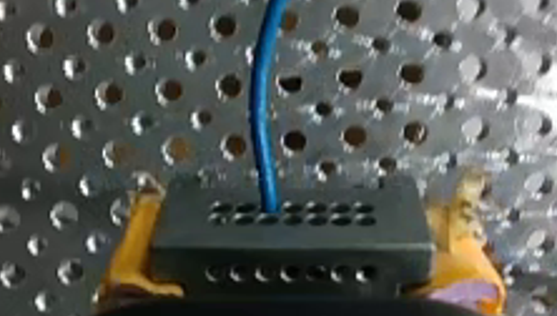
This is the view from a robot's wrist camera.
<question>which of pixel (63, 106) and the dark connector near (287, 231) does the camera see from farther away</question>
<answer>Pixel (63, 106)</answer>
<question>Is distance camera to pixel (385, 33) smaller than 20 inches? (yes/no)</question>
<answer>Yes</answer>
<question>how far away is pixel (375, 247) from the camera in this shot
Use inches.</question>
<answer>4.4 inches</answer>
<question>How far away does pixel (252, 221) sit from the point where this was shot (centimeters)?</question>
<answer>12.0 centimeters</answer>
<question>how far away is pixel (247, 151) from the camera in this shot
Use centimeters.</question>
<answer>25.1 centimeters</answer>
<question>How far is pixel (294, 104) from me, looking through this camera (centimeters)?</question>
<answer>24.9 centimeters</answer>
